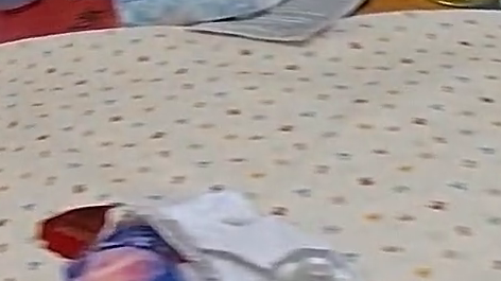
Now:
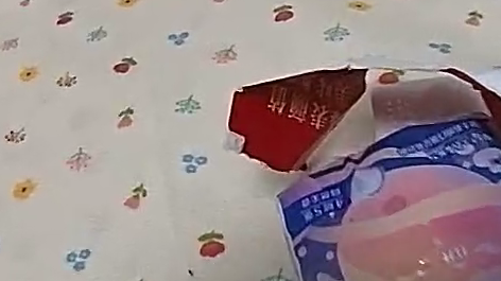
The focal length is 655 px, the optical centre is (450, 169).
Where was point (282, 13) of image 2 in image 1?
[79, 188]
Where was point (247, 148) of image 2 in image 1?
[46, 247]
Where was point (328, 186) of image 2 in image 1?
[81, 262]
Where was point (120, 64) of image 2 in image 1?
out of view
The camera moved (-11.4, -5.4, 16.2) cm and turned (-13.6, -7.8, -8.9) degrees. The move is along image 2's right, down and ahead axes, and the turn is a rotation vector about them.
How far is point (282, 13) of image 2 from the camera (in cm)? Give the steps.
In image 1: (79, 188)
Lens distortion: too large to triangulate
Estimated depth ~ 21.4 cm
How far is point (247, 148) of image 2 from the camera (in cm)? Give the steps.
In image 1: (46, 247)
Lens distortion: too large to triangulate
Estimated depth ~ 13.7 cm
